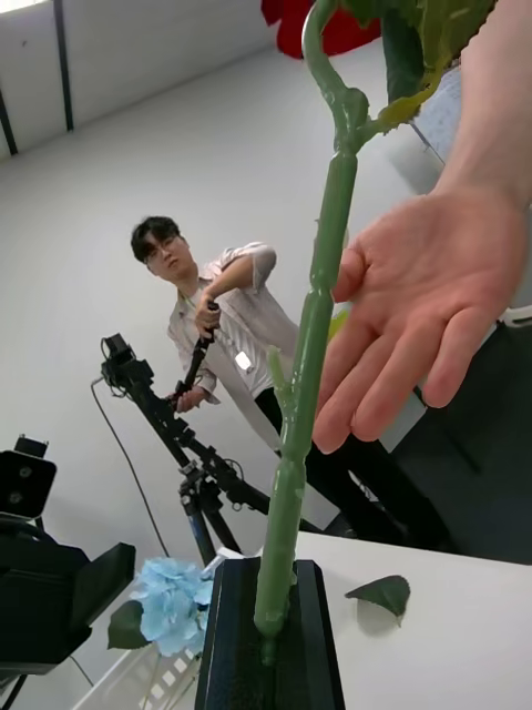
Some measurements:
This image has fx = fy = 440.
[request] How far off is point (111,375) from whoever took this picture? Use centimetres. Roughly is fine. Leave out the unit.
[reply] 118
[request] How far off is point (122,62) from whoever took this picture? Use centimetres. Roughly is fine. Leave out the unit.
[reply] 238
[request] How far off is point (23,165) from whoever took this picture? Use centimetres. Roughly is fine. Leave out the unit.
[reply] 239
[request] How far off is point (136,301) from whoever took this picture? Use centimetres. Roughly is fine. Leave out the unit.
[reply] 237
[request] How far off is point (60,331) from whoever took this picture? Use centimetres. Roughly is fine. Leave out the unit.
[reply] 222
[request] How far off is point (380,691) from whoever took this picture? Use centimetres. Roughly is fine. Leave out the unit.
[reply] 47
